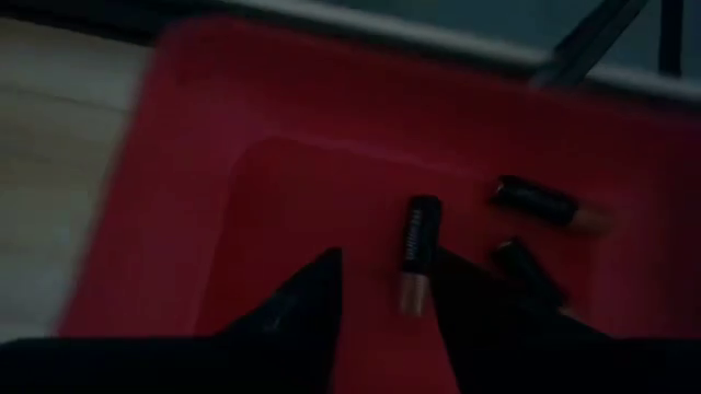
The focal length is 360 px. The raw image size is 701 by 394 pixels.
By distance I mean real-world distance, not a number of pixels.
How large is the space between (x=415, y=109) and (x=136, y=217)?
5.20 inches

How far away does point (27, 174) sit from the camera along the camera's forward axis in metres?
0.16

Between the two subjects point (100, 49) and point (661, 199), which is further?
point (100, 49)

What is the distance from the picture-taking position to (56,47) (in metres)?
0.17

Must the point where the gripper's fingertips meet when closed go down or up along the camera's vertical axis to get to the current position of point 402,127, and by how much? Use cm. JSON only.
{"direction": "up", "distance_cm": 5.1}

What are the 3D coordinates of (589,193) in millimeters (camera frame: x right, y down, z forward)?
(106, -2, 158)

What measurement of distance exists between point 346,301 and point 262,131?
0.286ft

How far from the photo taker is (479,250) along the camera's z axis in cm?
16.1

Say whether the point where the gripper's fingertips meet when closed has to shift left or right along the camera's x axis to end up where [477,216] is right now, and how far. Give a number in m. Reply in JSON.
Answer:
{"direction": "right", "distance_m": 0.046}

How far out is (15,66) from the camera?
0.17 metres

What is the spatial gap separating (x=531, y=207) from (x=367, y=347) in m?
0.09

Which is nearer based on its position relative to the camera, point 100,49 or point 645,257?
point 645,257

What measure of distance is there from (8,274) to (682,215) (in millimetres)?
287

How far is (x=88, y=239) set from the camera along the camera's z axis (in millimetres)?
157

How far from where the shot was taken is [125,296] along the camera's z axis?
0.15m

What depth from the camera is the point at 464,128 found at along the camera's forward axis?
157mm

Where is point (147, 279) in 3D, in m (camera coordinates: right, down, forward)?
(-0.089, 0.035, 0.153)

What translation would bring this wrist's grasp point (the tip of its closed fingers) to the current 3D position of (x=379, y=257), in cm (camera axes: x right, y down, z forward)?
(0.1, 0.8, 5.0)

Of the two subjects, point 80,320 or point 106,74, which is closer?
point 80,320

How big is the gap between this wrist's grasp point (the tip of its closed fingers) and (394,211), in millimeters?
56

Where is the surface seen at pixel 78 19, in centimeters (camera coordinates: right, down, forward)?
(-13.2, -8.6, 16.9)

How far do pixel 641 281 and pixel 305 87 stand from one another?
0.17 meters

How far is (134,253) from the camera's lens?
0.15 metres

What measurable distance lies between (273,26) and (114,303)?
0.14 metres

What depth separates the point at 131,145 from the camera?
161 mm
